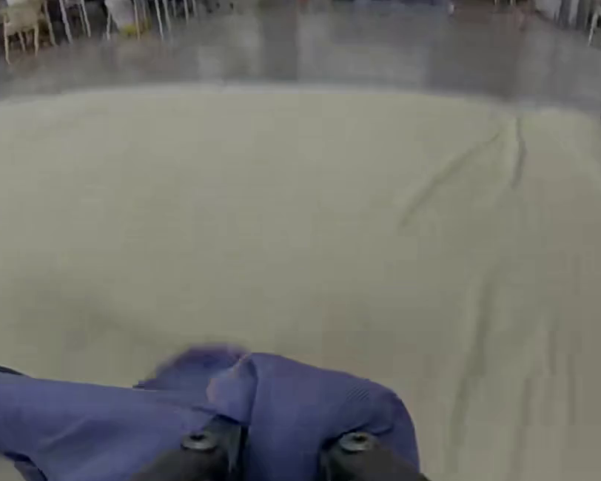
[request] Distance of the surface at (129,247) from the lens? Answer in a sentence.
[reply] It's roughly 54.2 cm from the lens.
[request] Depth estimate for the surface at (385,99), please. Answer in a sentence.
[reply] It's about 91.7 cm away.
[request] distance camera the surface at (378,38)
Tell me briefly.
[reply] About 349.8 cm.
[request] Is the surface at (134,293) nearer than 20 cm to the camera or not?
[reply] nope
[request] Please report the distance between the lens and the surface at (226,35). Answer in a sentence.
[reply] I'd estimate 372.4 cm.
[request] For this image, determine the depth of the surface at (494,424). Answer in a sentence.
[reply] The surface at (494,424) sits about 33.9 cm away.
